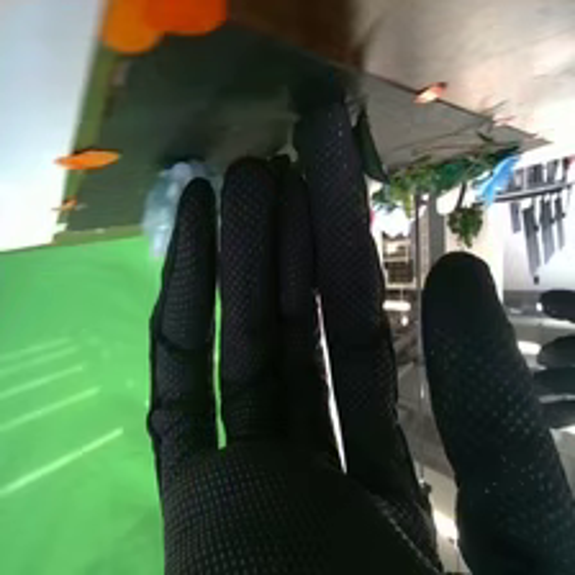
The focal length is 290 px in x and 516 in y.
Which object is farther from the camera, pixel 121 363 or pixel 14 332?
pixel 121 363

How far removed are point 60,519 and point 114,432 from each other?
0.720ft

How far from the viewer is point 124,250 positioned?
1.16 m

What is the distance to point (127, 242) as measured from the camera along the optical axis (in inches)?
46.15

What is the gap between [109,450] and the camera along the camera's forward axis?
3.697 feet

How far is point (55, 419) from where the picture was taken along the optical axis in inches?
39.72

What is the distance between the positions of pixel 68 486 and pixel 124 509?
0.691ft

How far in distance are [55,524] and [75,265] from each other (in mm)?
517

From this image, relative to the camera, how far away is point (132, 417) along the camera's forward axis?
1.18 metres

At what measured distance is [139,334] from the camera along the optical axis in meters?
1.21

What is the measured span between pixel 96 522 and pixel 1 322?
1.674 feet

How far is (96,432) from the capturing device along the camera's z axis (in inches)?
43.12

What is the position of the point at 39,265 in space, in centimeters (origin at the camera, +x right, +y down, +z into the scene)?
(-85.8, -3.9, 98.4)

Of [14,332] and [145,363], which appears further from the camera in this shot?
[145,363]

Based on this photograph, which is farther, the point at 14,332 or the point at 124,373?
the point at 124,373

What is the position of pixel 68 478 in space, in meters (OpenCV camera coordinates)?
(-0.801, 0.392, 1.036)

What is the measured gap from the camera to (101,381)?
110.7cm

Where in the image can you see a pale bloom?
[175, 204]
